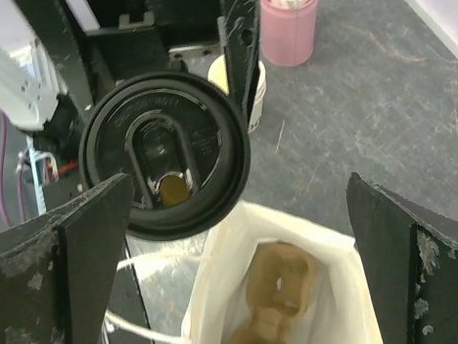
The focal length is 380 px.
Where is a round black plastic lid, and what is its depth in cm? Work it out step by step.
Location: (165, 128)
Endpoints: (109, 93), (226, 213)
Span in pixels = sqrt((226 - 109)^2 + (213 - 93)^2) = 168 px
Real span: about 8.5 cm
Distance from the camera = focal length * real span / span in pixels = 380 * 8.5 / 168 = 19.2 cm
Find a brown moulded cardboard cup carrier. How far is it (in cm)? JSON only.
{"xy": [283, 269], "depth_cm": 57.5}
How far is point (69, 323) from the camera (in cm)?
9.7
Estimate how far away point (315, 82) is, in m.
0.750
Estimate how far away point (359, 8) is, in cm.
83.3
